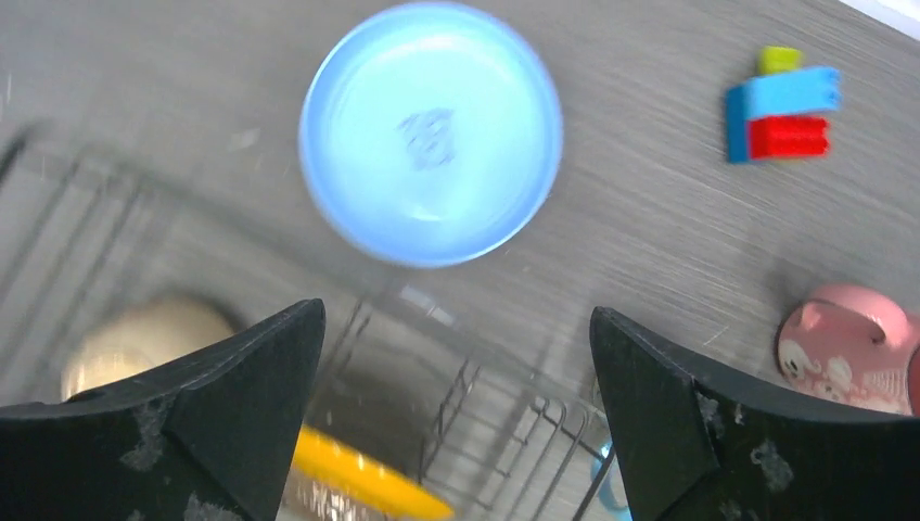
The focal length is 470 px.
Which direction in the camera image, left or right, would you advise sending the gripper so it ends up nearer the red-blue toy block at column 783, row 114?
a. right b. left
a
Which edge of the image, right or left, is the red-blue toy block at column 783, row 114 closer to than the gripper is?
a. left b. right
b
